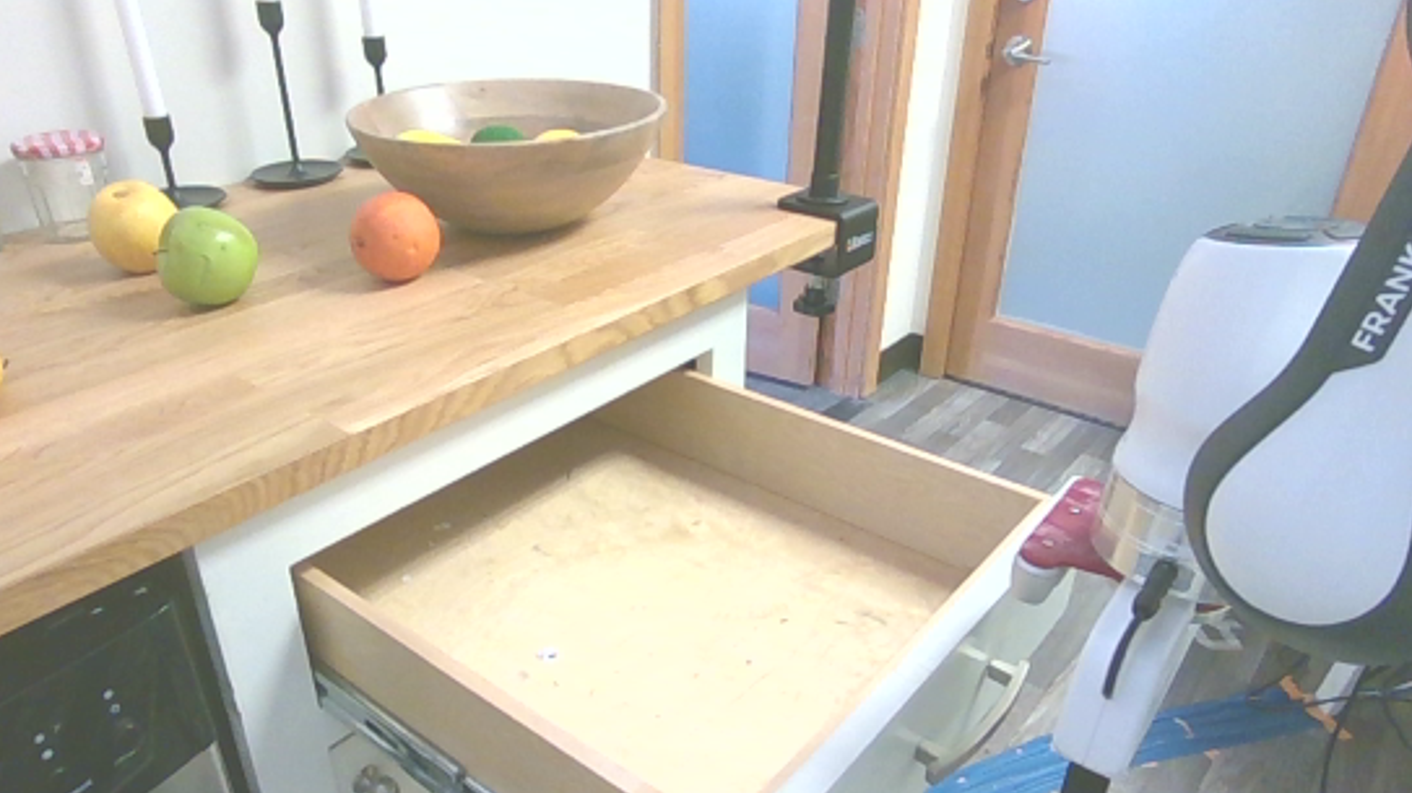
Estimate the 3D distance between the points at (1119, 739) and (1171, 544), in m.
0.095
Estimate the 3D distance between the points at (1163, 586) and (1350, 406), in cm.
15.2
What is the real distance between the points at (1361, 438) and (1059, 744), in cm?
21.3
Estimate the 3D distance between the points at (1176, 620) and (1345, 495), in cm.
15.1
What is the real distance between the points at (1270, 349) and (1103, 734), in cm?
18.8
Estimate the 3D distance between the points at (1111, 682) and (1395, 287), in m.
0.207
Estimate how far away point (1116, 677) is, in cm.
45.7
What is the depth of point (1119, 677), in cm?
45.7
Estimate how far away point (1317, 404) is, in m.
0.355
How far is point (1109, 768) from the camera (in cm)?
47.8
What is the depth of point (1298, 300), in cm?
42.0
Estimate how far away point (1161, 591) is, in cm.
47.1
